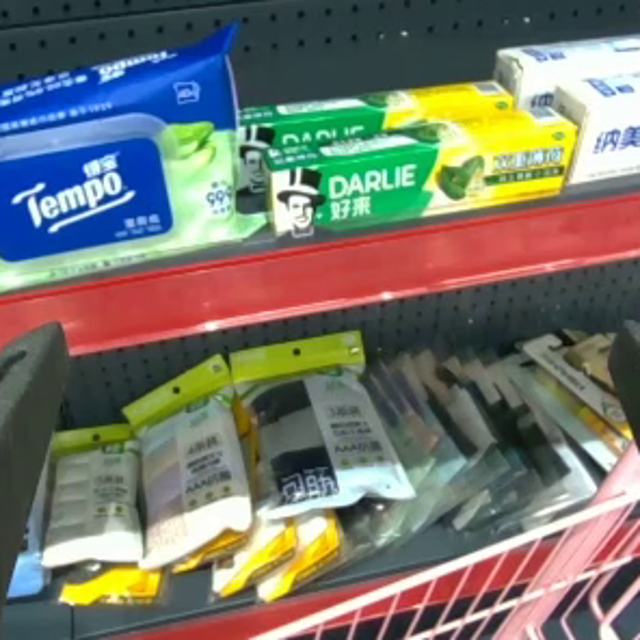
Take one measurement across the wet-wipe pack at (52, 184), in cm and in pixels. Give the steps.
Physical span ≈ 10.4 cm
Endpoints: (32, 81), (71, 276)
Apparent span = sqrt((71 - 32)^2 + (276 - 81)^2) = 199 px
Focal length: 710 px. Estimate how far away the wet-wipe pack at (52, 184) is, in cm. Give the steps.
Distance from the camera = focal length * physical span / apparent span = 710 * 10.4 / 199 = 37.1 cm
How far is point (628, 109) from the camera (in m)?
0.455
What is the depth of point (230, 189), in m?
0.414
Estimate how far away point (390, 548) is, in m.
0.794
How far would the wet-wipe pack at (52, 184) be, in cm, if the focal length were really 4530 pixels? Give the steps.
Distance from the camera = focal length * physical span / apparent span = 4530 * 10.4 / 199 = 236.7 cm
